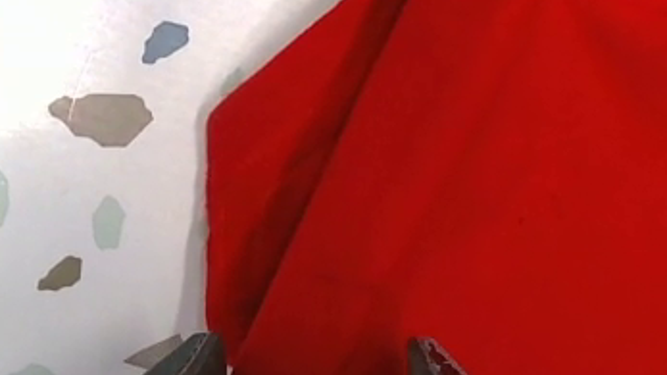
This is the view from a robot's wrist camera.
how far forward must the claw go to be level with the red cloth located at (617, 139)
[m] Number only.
0.054

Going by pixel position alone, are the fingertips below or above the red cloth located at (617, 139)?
below

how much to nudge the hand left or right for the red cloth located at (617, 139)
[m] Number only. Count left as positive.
-0.072

